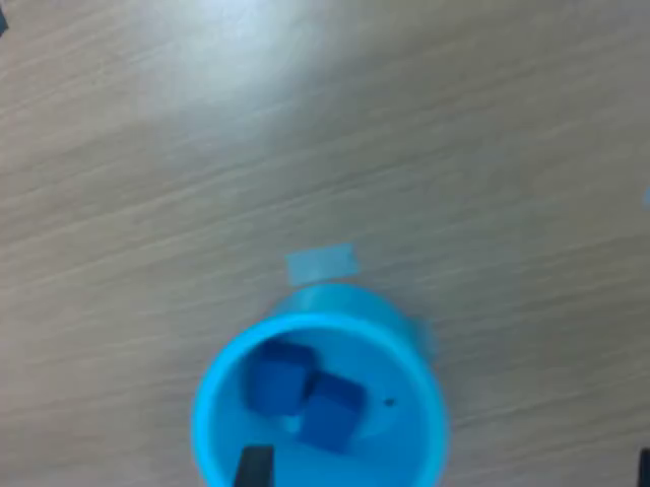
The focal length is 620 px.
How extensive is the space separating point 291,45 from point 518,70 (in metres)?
0.10

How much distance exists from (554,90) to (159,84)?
17.8 centimetres

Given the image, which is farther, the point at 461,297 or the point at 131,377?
the point at 131,377

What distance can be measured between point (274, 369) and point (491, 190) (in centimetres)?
13.0

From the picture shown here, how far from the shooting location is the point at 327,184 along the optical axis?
11.61 inches

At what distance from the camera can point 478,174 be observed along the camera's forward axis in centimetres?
28.7

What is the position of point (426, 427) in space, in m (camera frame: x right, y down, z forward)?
(0.039, 0.070, 0.241)

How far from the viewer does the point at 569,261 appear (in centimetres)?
29.2

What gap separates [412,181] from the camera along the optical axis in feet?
0.95

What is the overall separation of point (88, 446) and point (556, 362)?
24.9 centimetres

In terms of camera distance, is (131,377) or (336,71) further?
(131,377)

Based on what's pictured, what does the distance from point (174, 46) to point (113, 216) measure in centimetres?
8.8

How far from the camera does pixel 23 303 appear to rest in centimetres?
32.5

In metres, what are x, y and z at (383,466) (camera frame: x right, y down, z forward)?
(0.027, 0.100, 0.281)

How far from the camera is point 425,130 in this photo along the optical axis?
0.28m

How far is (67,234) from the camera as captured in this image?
31.4 cm

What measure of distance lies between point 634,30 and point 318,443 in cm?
23.0

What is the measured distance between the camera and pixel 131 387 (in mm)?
330

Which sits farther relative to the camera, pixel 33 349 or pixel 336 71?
pixel 33 349

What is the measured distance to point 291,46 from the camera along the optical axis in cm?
28.2

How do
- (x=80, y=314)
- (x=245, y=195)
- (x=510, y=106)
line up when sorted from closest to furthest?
1. (x=510, y=106)
2. (x=245, y=195)
3. (x=80, y=314)

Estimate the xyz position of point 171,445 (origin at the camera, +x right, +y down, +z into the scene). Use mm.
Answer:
(-82, 108, 336)

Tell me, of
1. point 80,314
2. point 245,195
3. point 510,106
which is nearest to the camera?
point 510,106
